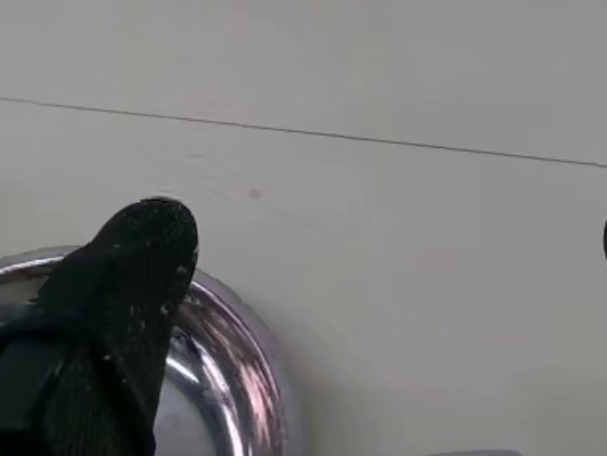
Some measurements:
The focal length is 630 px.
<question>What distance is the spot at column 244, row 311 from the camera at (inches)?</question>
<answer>7.0 inches</answer>
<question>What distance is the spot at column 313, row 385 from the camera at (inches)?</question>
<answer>7.4 inches</answer>
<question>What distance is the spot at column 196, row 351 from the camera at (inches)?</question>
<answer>7.0 inches</answer>
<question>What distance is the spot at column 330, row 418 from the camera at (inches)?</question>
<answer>7.1 inches</answer>
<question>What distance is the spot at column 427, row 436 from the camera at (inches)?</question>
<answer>6.8 inches</answer>
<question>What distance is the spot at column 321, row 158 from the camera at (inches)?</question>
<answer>10.4 inches</answer>
